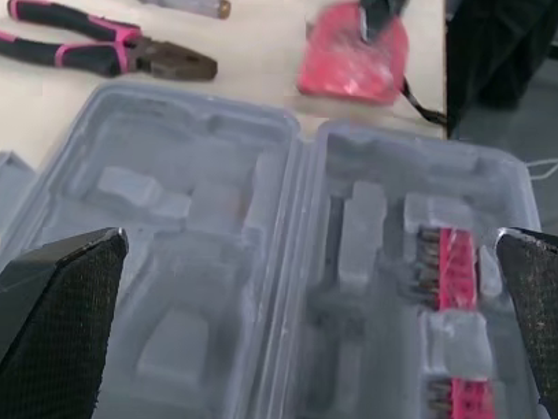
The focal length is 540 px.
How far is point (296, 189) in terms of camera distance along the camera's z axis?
274 millimetres

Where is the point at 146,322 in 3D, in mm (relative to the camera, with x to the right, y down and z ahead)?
(-58, 49, 232)

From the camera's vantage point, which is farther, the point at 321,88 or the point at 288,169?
the point at 321,88

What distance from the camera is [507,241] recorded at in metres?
0.101

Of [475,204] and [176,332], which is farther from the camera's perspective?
[475,204]

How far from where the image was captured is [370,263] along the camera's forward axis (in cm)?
25.4

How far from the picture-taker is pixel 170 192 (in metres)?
0.272

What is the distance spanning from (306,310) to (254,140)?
0.114 meters

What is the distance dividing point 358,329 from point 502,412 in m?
0.067

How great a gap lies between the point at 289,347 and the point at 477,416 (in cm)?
7.8

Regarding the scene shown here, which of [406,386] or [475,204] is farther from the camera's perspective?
[475,204]

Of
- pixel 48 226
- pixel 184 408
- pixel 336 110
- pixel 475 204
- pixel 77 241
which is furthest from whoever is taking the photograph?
pixel 336 110

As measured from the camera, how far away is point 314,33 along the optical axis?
1.057 ft

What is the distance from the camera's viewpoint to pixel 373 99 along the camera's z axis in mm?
330

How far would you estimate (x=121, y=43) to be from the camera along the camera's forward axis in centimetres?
34.2

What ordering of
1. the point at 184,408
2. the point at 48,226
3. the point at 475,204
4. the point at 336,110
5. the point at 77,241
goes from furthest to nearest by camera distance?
the point at 336,110 > the point at 475,204 > the point at 48,226 > the point at 184,408 > the point at 77,241

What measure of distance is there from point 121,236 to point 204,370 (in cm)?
13.7

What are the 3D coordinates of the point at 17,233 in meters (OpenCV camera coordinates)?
(-0.118, 0.011, 0.239)

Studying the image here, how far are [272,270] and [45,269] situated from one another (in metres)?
0.173

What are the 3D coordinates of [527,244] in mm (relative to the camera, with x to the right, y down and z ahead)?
(43, 6, 95)

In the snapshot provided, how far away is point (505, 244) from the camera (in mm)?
103

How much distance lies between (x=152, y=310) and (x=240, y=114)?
12.6cm

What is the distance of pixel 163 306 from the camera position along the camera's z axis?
0.239 meters
